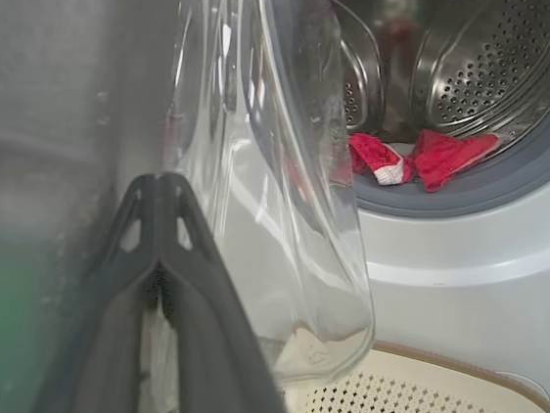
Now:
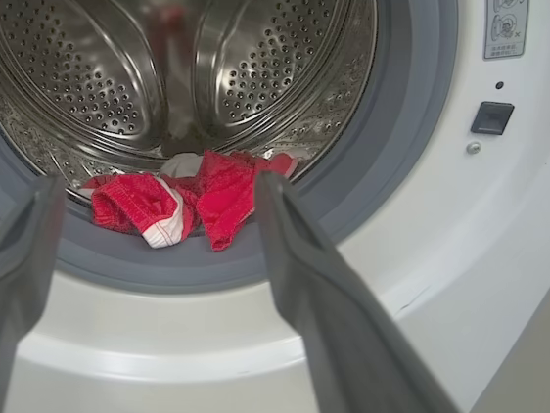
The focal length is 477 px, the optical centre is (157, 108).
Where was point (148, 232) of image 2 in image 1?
[378, 171]
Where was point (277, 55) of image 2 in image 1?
[493, 67]
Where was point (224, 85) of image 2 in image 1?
[439, 90]
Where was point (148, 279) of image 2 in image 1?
[379, 197]
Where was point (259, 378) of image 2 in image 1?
[455, 288]
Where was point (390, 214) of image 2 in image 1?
out of view
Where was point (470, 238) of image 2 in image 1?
out of view
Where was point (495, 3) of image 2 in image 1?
out of view
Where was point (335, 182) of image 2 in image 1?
[533, 148]
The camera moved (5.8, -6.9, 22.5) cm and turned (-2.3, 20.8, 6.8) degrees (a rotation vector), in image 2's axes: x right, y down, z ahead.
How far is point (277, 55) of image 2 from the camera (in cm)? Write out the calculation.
In image 1: (493, 67)
Lens distortion: too large to triangulate
Estimated depth ≈ 59.9 cm
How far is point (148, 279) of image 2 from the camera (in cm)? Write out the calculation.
In image 1: (379, 197)
Lens distortion: small
With the camera's turn undone = (379, 197) rotated by (2.3, -20.8, -6.8) degrees = (198, 155)
Shift in y = 155 − 279 = -124 px
Pixels from centre = 155 − 108 = 47 px
Depth = (focal length × move down − pixels from centre × move ahead) / shift = (477 × (-6.9) − 47 × 22.5) / (-124) = (-3291.3 − 1057.5) / (-124) = -4348.8 / (-124) = 35.1 cm
